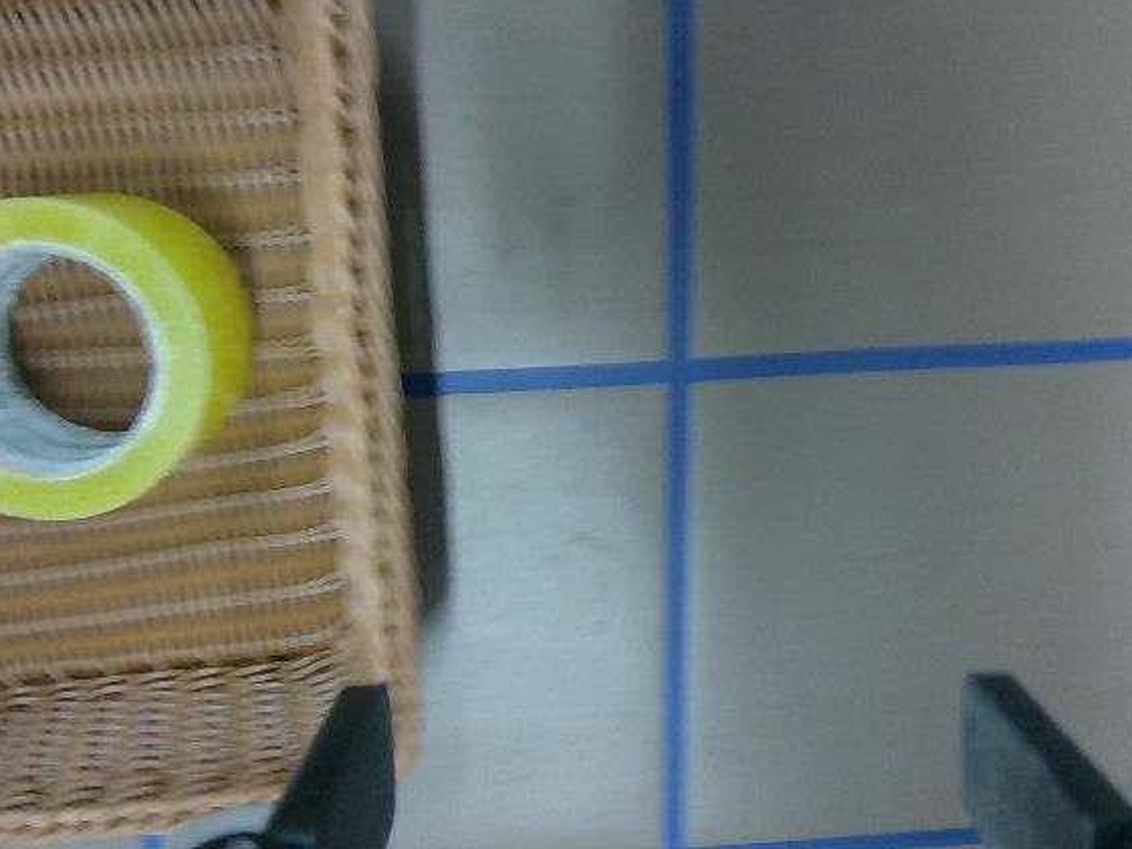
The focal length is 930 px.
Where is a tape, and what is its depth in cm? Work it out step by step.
Pixel: (19, 460)
Opposite edges: (98, 194), (98, 513)
Span in the image = 513 - 194 = 319 px
Real span ≈ 11.0 cm
Distance from the camera = focal length × real span / span in the image = 930 × 11.0 / 319 = 32.1 cm
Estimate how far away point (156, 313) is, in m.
0.310
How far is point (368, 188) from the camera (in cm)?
31.2
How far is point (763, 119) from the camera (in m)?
0.368
